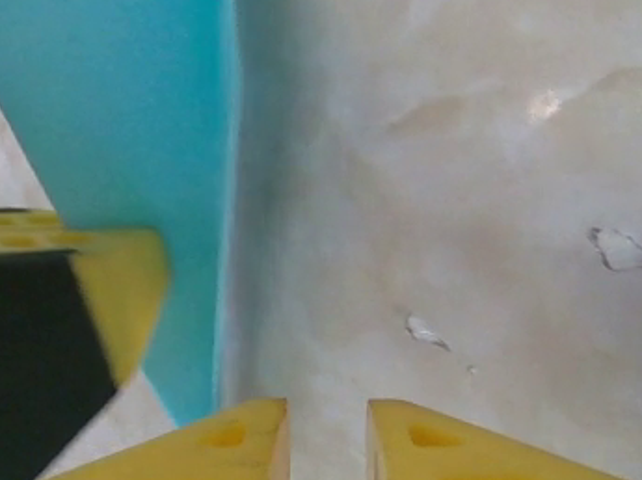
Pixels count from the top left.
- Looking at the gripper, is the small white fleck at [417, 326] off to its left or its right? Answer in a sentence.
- To reach the small white fleck at [417, 326], the hand has to go right.
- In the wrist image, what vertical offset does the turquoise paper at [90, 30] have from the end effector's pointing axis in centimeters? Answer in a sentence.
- In the end effector frame, the vertical misalignment between the approach axis and the turquoise paper at [90, 30] is 2.3 cm up.
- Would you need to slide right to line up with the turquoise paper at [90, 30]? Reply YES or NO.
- NO.
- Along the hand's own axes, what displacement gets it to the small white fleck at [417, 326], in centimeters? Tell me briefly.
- You'd move 2.0 cm right, 3.1 cm down and 6.1 cm forward.
